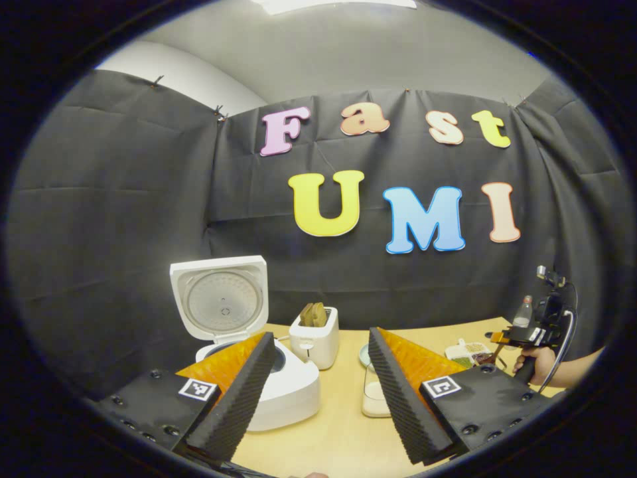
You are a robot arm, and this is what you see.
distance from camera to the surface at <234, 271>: 0.485 meters
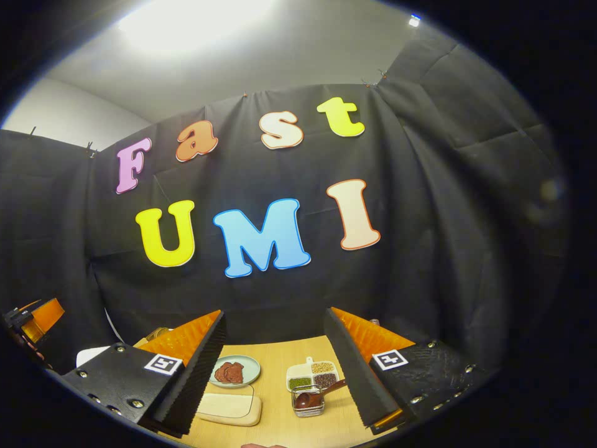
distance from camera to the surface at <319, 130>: 0.845 meters
